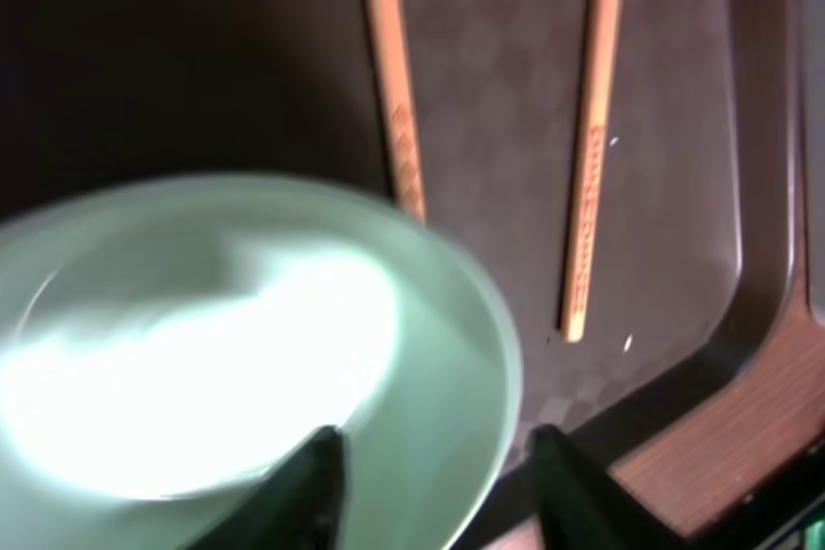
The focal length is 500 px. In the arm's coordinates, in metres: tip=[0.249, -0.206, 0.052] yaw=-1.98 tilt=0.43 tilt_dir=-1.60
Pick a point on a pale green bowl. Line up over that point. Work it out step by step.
Pale green bowl: at (64, 265)
Spot straight below the gripper: (364, 352)
Gap right in the picture ≈ -0.063 m
Gap up in the picture ≈ 0.032 m
Picture right, in the arm's axes = (cos(yaw), sin(yaw)) = (cos(-1.98), sin(-1.98)) = (-0.398, -0.917)
Picture up, in the arm's axes = (-sin(yaw), cos(yaw)) = (0.917, -0.398)
Move = gap right × picture right + gap up × picture up = -0.063 × (-0.398, -0.917) + 0.032 × (0.917, -0.398) = (0.054, 0.045) m
New position = tip + move = (0.249, -0.206) + (0.054, 0.045) = (0.303, -0.161) m
Length of the move = √(0.054² + 0.045²) = 0.070 m
Lined up before moving (within 0.02 m)? 0.070 ≥ 0.02, so no
